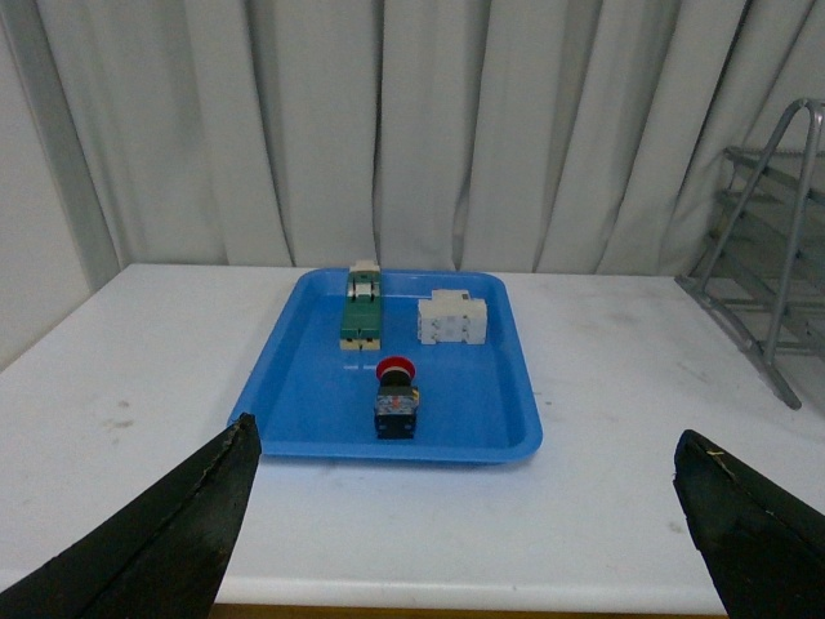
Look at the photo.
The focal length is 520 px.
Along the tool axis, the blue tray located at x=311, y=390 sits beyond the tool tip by 33.4cm.
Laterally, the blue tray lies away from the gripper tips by 10.9cm left.
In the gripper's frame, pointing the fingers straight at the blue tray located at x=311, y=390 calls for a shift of 10.9cm left and 25.3cm down.
